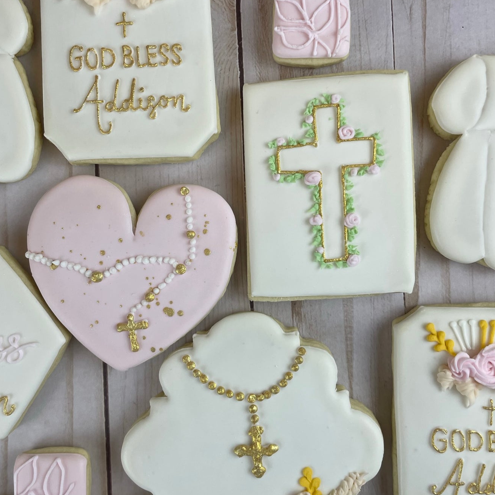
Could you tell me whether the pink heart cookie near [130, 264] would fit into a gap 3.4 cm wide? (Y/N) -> N
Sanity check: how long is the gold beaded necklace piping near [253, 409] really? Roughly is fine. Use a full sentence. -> Based on the photo, the length of the gold beaded necklace piping near [253, 409] is estimated at 5 cm.
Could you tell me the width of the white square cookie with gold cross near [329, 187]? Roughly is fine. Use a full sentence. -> Measured across, the white square cookie with gold cross near [329, 187] comes to 6 cm.
